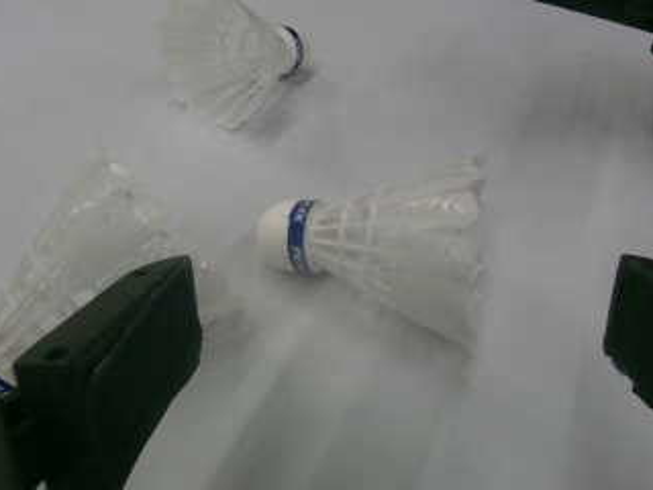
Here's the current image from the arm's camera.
Distance, point [337, 152] to the shuttlecocks seen at [382, 239] in cm? Roughly is fine. Leave out the unit. Answer: 10
How far off is point [633, 317] from whoever took this picture in cm? Roughly is fine. Leave out the unit. Answer: 8
How far apart are point [641, 307] and point [5, 162] in real space, point to point in cm? Roughly is fine. Leave out the unit. Answer: 24
What distance is point [382, 319] from the camera at in cm? Roughly is fine. Leave out the unit. Answer: 16
Order point [337, 152] and the shuttlecocks seen at [382, 239] by distance to the camera: which is closest? Answer: shuttlecocks seen at [382, 239]
Of point [641, 307] and point [547, 368], which one is farther from the camera? Answer: point [547, 368]
Estimate the real-world distance between point [525, 376] and point [382, 319]. Answer in cm. Roughly is fine. Leave out the unit. Answer: 5
